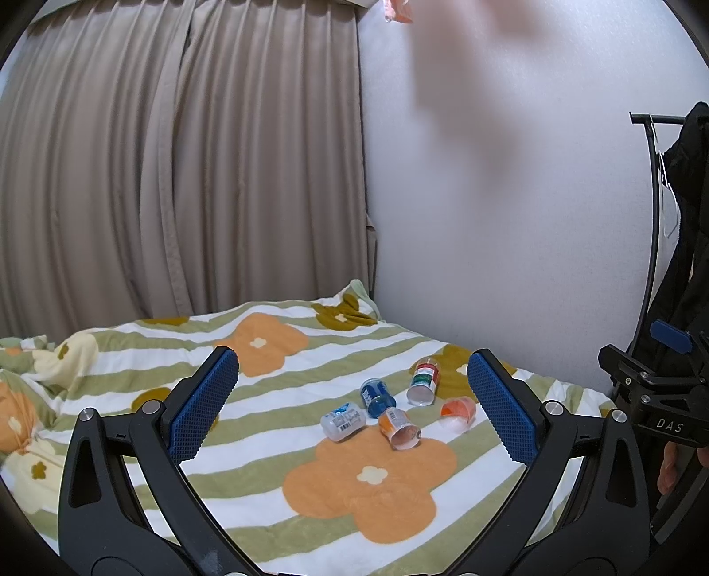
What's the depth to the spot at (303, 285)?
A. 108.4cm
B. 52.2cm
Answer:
A. 108.4cm
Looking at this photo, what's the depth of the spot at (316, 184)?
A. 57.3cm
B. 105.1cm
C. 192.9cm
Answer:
B. 105.1cm
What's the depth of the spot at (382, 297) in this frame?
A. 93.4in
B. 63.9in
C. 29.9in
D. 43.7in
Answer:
D. 43.7in
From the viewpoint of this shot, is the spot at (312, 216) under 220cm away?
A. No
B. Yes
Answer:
B. Yes
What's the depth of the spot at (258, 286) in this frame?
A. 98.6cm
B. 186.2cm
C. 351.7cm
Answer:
A. 98.6cm
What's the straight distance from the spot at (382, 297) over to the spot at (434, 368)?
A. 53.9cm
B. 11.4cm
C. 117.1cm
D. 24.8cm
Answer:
A. 53.9cm
